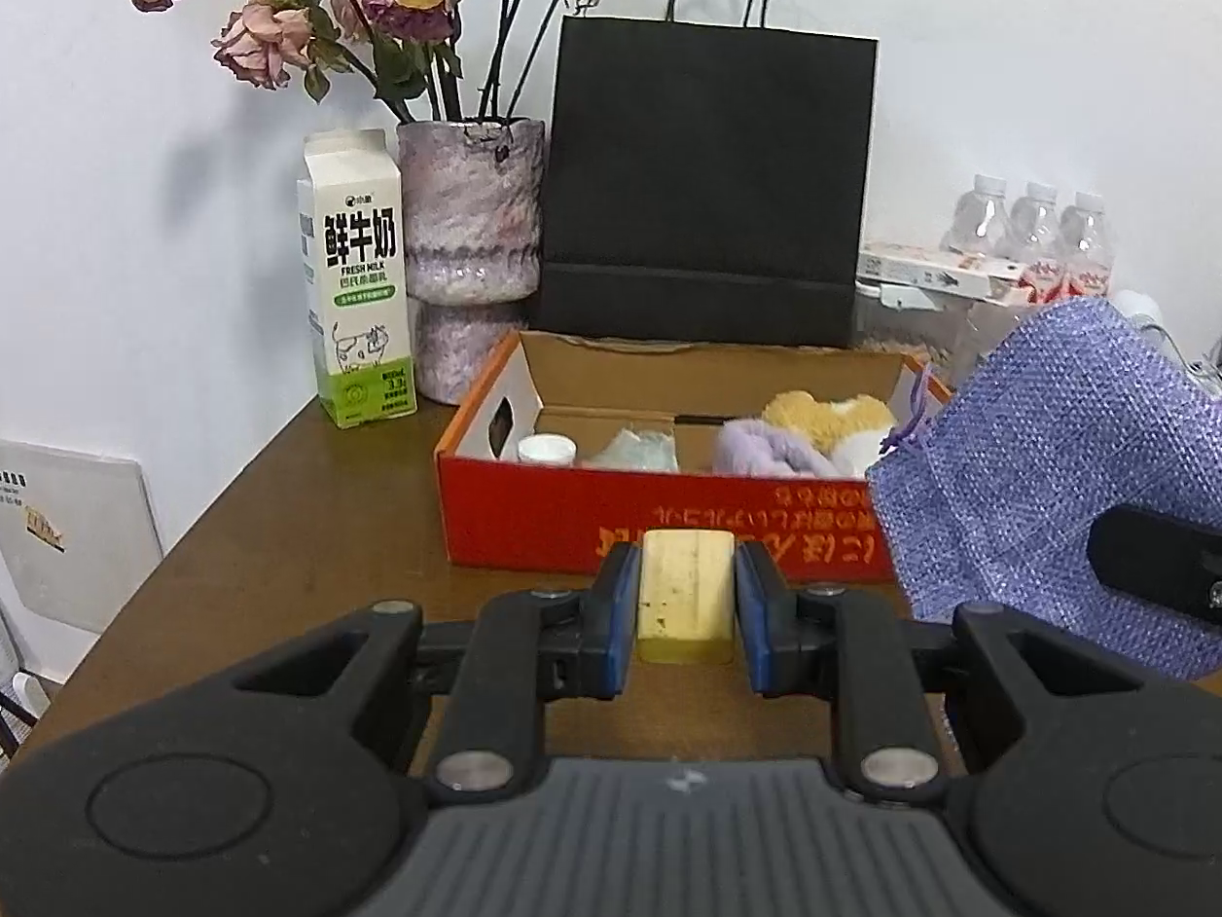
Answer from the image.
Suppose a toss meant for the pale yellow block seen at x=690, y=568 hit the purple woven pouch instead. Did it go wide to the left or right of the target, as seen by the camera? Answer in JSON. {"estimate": "right"}
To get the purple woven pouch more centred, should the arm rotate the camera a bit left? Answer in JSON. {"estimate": "no"}
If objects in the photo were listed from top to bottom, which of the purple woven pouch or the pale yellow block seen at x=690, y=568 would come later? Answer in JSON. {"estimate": "the pale yellow block"}
